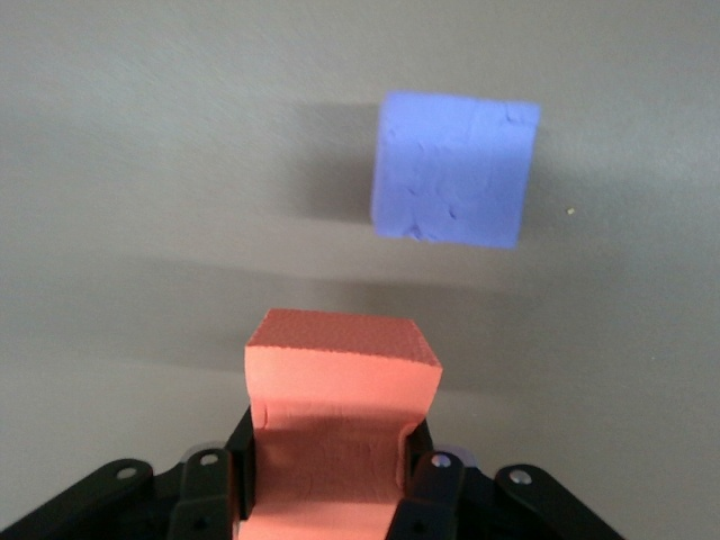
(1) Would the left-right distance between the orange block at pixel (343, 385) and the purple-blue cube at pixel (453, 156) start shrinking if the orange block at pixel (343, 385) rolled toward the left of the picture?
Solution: no
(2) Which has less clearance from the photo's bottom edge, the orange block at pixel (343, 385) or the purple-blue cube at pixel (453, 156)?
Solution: the orange block
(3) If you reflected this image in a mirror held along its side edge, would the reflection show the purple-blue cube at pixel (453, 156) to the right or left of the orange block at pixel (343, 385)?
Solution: left
